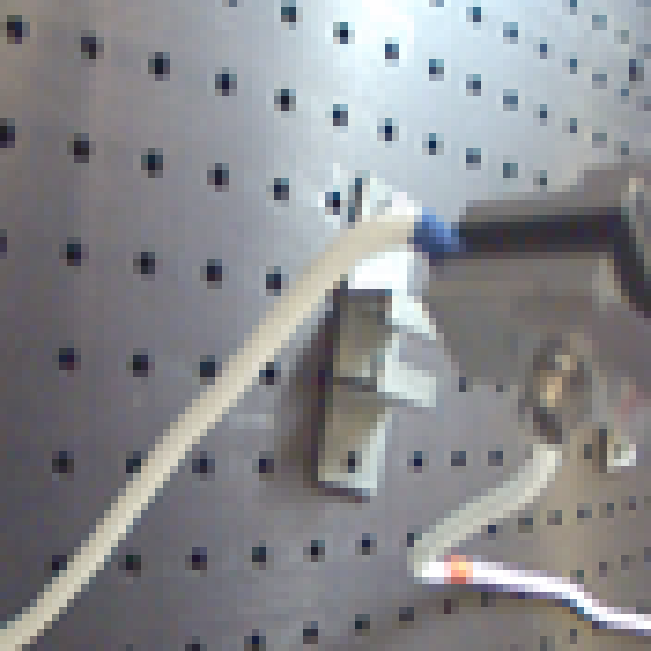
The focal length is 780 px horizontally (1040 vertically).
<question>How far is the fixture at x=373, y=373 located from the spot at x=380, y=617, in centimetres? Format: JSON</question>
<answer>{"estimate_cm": 8.4}</answer>
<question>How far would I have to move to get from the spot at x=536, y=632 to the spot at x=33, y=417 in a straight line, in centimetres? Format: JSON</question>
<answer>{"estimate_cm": 26.1}</answer>
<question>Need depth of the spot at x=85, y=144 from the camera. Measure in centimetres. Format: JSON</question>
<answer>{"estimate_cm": 24.6}</answer>
